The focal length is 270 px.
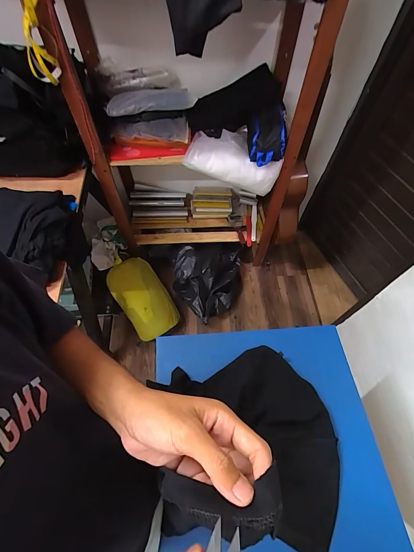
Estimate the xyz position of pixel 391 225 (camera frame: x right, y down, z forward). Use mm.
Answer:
(1004, -272, 1490)

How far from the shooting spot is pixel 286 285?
1.764 meters

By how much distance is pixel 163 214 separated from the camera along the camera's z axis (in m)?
1.576

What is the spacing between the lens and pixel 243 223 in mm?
1681

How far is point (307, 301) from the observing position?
5.587ft

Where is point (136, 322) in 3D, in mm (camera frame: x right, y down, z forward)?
(-357, 233, 1383)

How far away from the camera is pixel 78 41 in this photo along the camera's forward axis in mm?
978

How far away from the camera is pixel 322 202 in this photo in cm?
175.3

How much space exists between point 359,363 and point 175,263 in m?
1.033

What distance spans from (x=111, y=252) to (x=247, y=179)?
0.820 metres

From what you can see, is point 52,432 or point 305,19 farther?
point 305,19

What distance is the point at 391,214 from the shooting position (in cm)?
146.0

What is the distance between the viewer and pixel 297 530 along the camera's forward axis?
528mm

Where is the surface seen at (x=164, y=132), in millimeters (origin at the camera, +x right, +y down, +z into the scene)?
(-158, -532, 1017)

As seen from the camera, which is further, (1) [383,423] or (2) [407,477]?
(1) [383,423]

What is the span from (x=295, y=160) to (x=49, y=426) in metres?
1.193

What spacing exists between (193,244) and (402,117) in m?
1.163

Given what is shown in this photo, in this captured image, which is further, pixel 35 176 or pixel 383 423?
pixel 383 423

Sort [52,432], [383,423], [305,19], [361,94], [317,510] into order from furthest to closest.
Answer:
[361,94]
[383,423]
[305,19]
[317,510]
[52,432]

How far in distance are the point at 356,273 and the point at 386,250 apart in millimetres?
240

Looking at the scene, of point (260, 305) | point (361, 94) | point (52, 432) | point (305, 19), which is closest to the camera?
point (52, 432)

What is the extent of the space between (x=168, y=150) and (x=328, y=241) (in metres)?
1.252

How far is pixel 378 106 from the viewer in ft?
4.045
